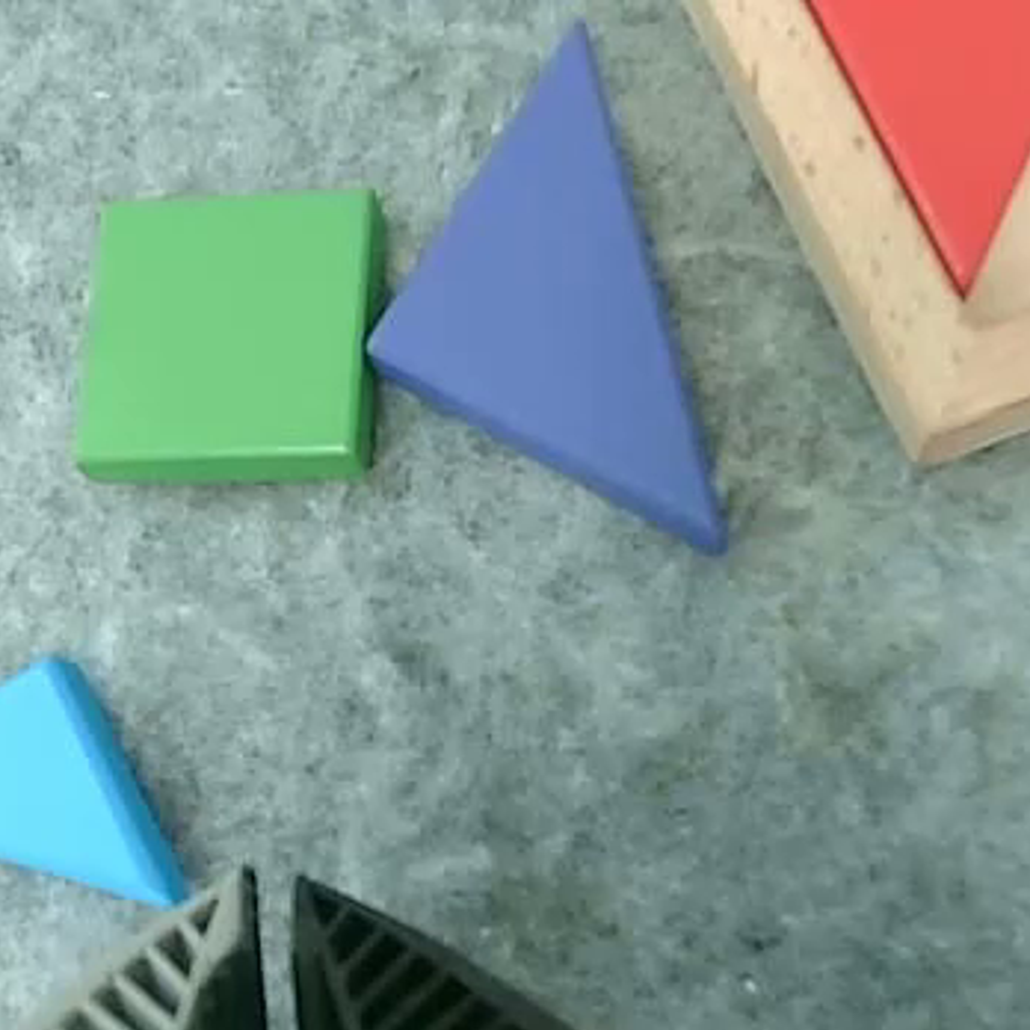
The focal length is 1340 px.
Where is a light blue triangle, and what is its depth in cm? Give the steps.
Location: (16, 782)
Opposite edges: (2, 860), (63, 658)
Size in the image = √((63 − 2)² + (860 − 658)²) = 211 px
Real size ≈ 2.6 cm
Depth = focal length × real size ÷ size in the image = 1340 × 2.6 ÷ 211 = 16.5 cm
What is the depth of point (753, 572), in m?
0.161
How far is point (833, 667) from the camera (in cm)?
15.9
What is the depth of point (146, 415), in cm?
17.2
